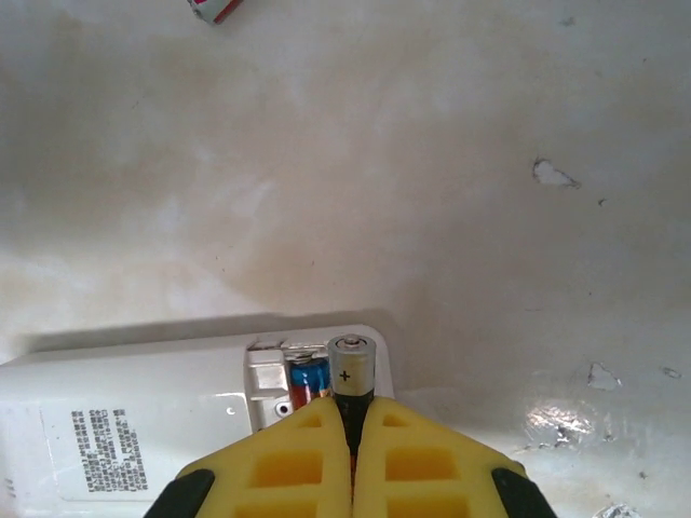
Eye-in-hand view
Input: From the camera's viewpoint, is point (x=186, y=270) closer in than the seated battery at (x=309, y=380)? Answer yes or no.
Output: No
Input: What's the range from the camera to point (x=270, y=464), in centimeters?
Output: 7.1 cm
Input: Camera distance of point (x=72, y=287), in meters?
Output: 0.140 m
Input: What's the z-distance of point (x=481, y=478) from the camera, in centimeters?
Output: 6.1 cm
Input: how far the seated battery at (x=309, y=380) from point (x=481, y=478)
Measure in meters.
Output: 0.058 m
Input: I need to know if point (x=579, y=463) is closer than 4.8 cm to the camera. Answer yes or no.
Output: No
